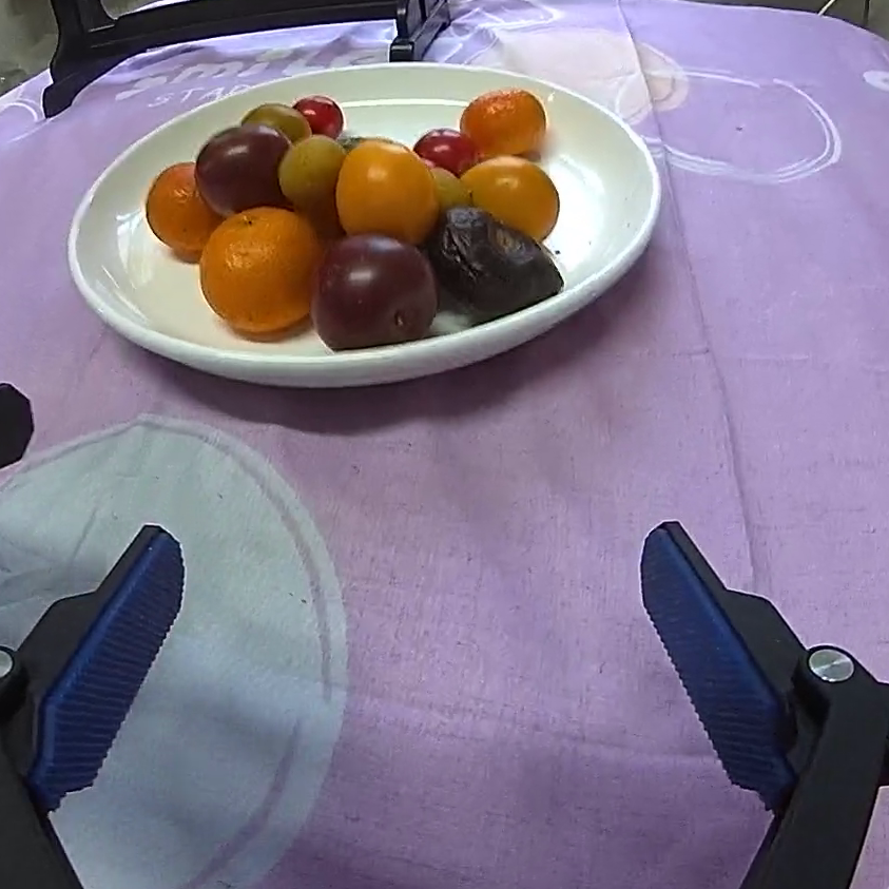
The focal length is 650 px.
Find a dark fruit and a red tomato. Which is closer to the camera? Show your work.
Dark fruit: pixel (378, 292), depth ~ 17.8 cm
Red tomato: pixel (448, 150), depth ~ 27.5 cm
Depths: 17.8 < 27.5
Closer: dark fruit
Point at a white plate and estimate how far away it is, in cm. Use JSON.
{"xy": [126, 273], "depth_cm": 25.3}
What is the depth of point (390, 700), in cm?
14.0
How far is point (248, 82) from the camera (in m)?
0.434
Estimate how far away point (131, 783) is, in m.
0.124
